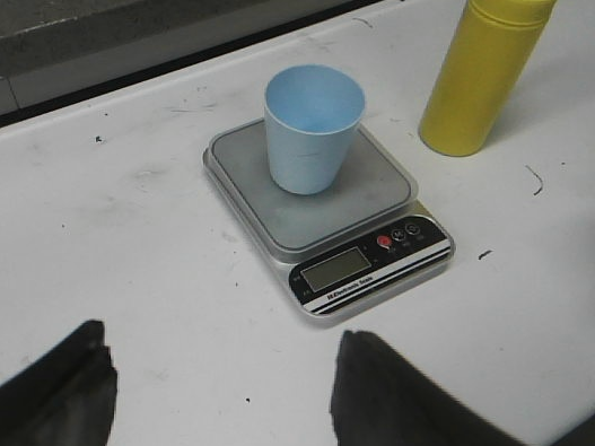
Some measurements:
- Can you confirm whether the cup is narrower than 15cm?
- yes
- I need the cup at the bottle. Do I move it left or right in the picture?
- right
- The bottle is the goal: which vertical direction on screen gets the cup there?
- up
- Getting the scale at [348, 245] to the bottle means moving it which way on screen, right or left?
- right
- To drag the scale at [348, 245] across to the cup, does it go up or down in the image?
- up
